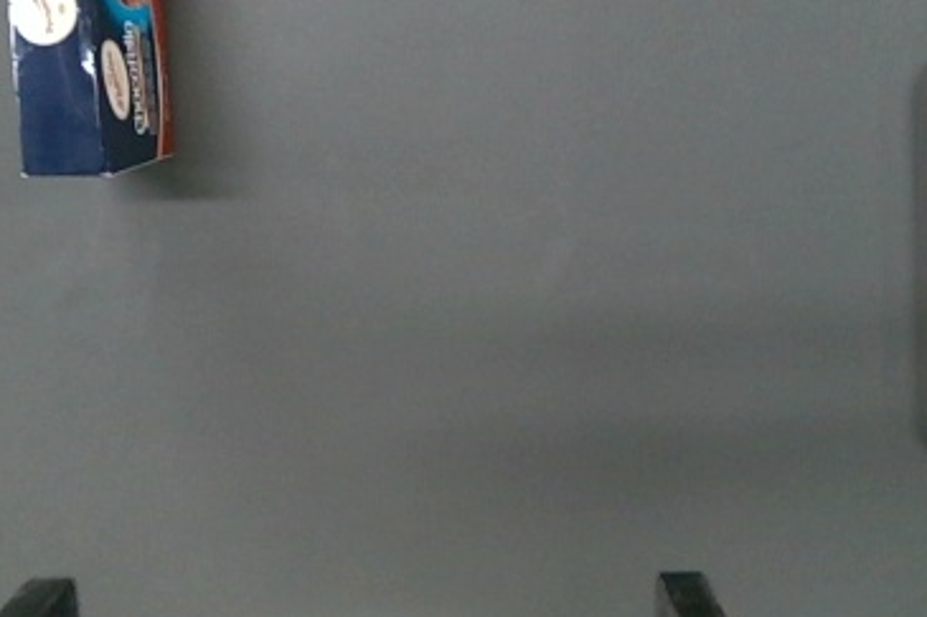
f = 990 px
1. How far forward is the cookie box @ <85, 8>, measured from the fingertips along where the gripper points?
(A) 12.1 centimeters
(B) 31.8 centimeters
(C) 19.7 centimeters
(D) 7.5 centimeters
B
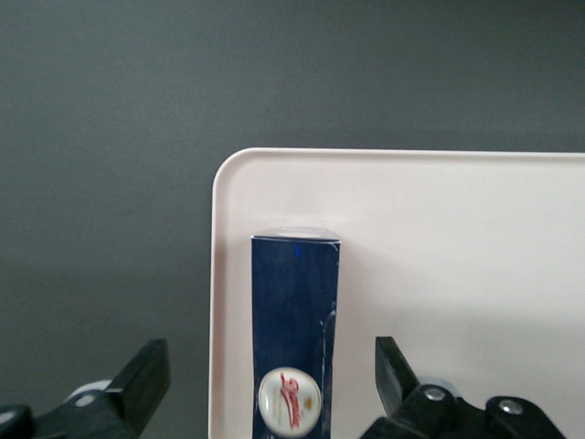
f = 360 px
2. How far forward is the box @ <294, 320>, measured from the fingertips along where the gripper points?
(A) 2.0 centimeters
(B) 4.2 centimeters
B
